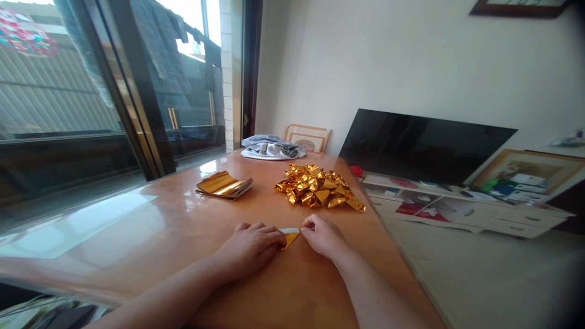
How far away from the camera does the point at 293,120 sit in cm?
177.2

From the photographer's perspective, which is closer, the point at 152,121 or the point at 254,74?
the point at 152,121

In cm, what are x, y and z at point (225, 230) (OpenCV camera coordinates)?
(-16.6, 19.9, 35.5)

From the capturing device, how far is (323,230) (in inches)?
12.31

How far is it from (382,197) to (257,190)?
1457 mm

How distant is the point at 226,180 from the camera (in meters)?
0.538

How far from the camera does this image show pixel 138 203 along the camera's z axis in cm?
40.7

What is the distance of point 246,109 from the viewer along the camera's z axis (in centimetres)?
131.8

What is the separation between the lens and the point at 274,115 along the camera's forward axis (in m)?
1.694

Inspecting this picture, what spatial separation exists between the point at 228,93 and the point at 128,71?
90.4cm

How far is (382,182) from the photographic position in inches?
55.97

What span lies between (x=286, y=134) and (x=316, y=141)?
0.364 m

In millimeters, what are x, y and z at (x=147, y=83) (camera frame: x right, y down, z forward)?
(-564, -439, 566)

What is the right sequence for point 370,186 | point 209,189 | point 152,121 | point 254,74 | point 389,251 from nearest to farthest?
1. point 389,251
2. point 209,189
3. point 152,121
4. point 254,74
5. point 370,186

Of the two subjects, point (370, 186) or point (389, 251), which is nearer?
point (389, 251)

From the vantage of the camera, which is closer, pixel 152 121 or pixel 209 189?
pixel 209 189

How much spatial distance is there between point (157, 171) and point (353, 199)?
97.4 centimetres

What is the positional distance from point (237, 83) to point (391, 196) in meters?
1.999

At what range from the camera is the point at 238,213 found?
0.423 meters

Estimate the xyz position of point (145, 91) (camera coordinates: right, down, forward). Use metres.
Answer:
(-0.583, -0.403, 0.575)

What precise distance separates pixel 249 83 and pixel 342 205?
1436mm

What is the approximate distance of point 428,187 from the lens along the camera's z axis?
144.2cm

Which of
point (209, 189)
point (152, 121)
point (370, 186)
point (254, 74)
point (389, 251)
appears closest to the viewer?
point (389, 251)
